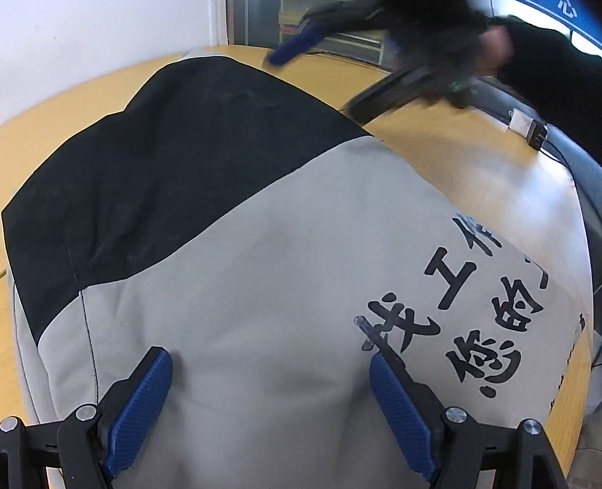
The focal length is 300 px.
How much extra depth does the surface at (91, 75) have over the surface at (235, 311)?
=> about 51.5 cm
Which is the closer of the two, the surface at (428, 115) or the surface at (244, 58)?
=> the surface at (428, 115)
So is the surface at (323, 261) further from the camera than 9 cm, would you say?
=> yes
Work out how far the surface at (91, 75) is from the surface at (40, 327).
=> about 94.5 cm
